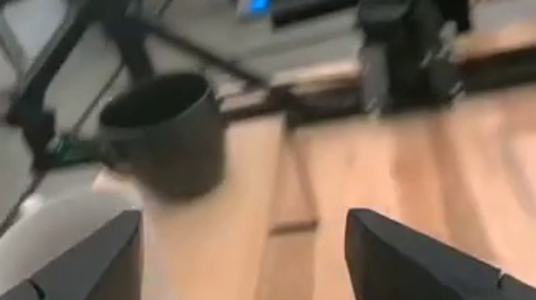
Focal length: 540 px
Along the gripper's pointing direction, how far is the fingertip plane from the mug at <167, 99>?
A. 26.3cm B. 17.8cm C. 38.7cm
C
how much left or right till im lined up with the mug at <167, 99>
A. left 3.5cm B. right 3.5cm
A
